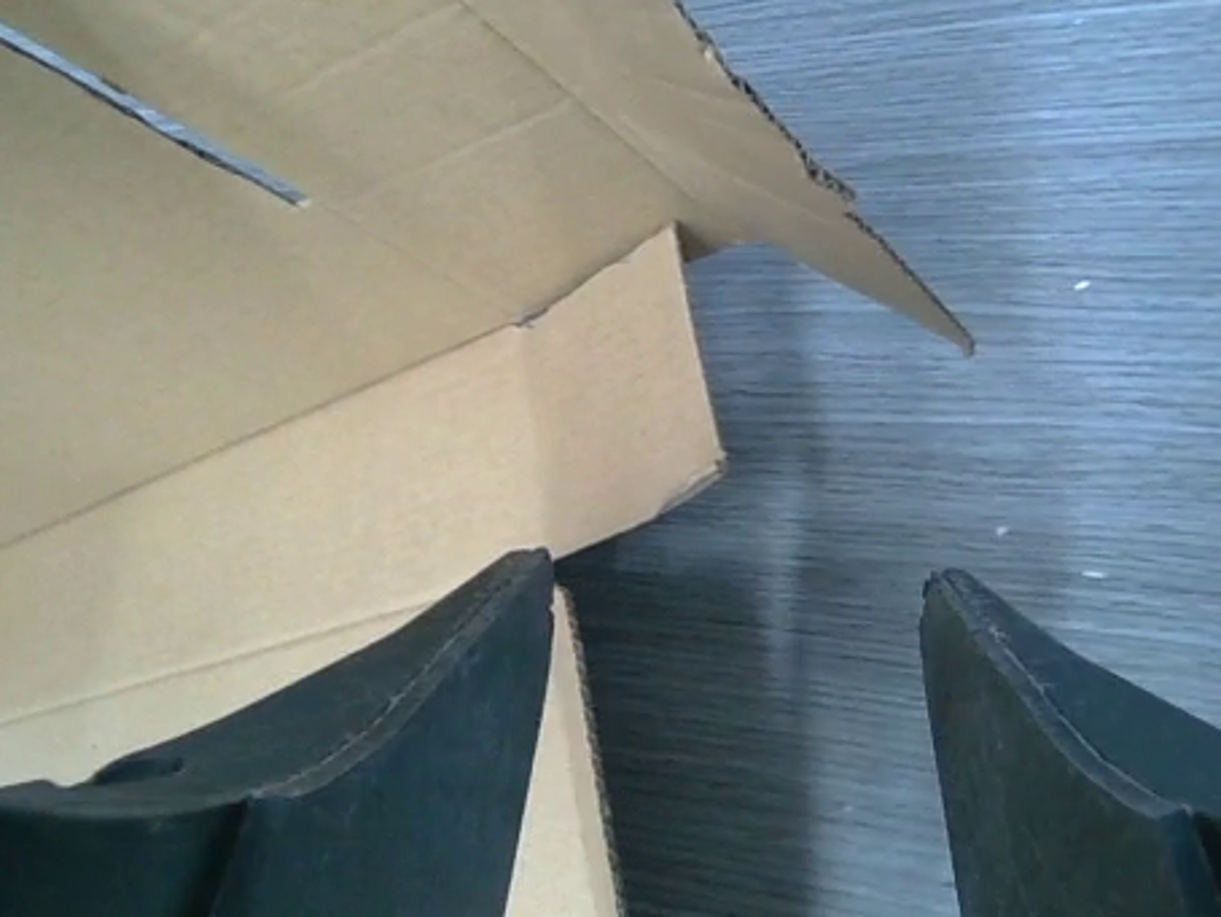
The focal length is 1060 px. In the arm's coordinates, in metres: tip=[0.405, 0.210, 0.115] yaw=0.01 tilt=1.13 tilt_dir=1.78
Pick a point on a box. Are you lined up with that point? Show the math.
Box: pixel (321, 143)
Spot straight below the gripper: (902, 627)
Error right in the image ≈ -0.062 m
Error up in the image ≈ 0.070 m
Image right, in the arm's axes = (cos(yaw), sin(yaw)) = (cos(0.01), sin(0.01)) = (1.000, 0.010)
Image up, in the arm's axes = (-sin(yaw), cos(yaw)) = (-0.010, 1.000)
Move = error right · image right + error up · image up = -0.062 · (1.000, 0.010) + 0.070 · (-0.010, 1.000) = (-0.063, 0.069) m
New position = tip + move = (0.405, 0.210) + (-0.063, 0.069) = (0.342, 0.279) m
Length of the move = √((-0.063)² + 0.069²) = 0.093 m
Lined up (within 0.02 m)? 0.093 ≥ 0.02, so no
